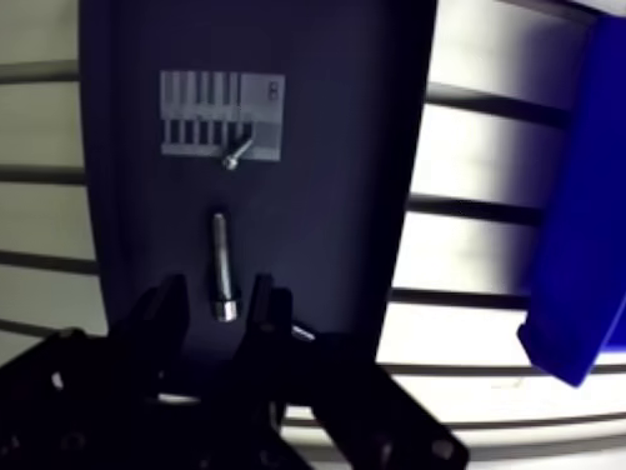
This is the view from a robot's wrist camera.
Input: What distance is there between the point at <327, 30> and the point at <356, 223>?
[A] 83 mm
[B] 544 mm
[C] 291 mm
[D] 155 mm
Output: [A]
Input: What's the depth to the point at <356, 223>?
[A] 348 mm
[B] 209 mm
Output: [B]
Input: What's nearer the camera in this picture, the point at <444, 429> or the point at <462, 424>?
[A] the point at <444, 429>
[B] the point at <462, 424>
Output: [A]
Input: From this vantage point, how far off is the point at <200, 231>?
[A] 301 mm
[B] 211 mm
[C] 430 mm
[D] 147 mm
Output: [B]
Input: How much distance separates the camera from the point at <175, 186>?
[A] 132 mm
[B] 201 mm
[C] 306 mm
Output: [B]
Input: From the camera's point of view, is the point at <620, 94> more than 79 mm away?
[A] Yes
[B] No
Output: [A]
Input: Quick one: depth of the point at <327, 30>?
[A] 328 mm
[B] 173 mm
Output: [B]
